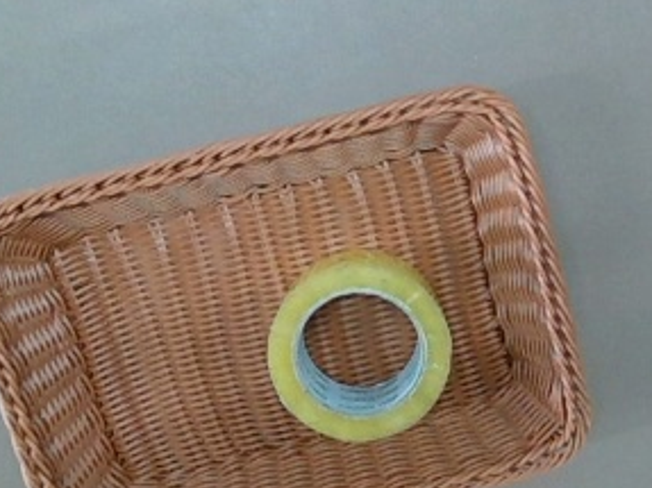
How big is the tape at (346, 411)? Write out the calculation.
Physical size ≈ 11.6 cm
Edge pixels: (316, 264), (399, 431)
Size in the image = √((399 - 316)² + (431 - 264)²) = 186 px
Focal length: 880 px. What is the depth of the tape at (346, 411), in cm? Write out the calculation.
Distance = focal length × physical size / size in the image = 880 × 11.6 / 186 = 54.9 cm
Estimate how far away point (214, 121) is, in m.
0.565
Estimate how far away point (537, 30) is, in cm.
56.3
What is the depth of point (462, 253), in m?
0.582
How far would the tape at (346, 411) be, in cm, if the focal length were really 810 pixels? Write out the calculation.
Distance = focal length × physical size / size in the image = 810 × 11.6 / 186 = 50.5 cm
